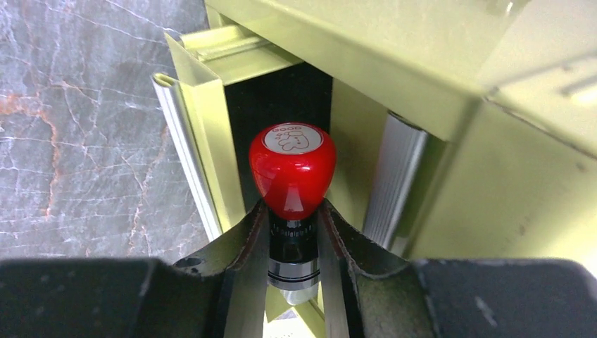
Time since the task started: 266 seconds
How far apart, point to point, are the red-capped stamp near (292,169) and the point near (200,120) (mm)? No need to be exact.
37 millimetres.
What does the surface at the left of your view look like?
Grey and stone-like, with pale and rusty veins.
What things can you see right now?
I see a red-topped object with a black lower part, yellowish-green box-like structures with silver strips, a grey veined surface and my black gripper fingers.
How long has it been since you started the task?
266 seconds.
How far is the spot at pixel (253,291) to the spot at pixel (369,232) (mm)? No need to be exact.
58 millimetres.
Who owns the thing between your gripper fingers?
I can't tell who owns it from the photo.
